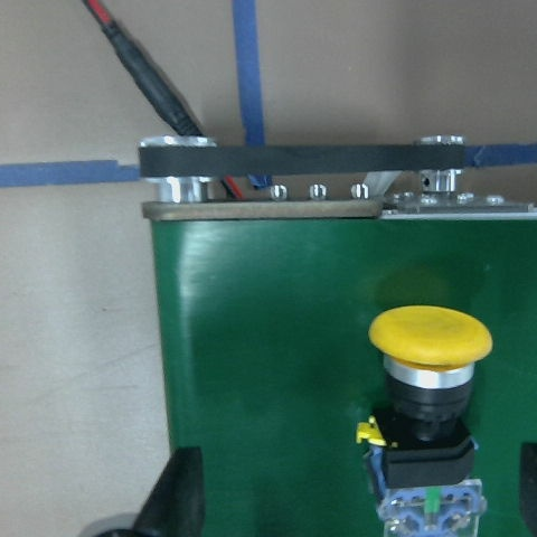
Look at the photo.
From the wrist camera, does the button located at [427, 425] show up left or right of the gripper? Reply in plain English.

The lateral correction needed for the button located at [427, 425] is to the right.

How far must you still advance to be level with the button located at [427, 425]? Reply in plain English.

Along the tool axis, the button located at [427, 425] sits beyond the tool tip by 14 mm.

